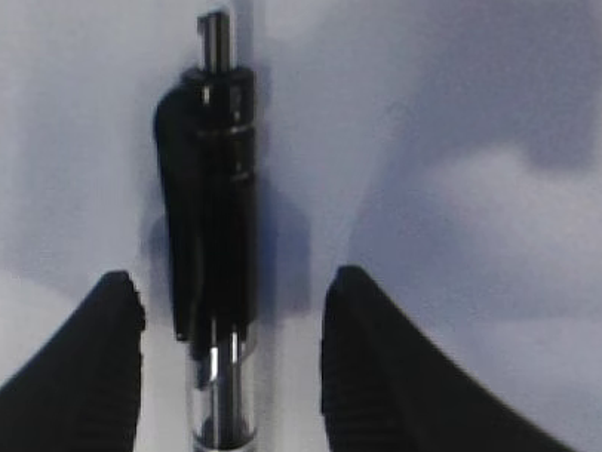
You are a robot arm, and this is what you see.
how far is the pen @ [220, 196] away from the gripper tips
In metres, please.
0.019 metres
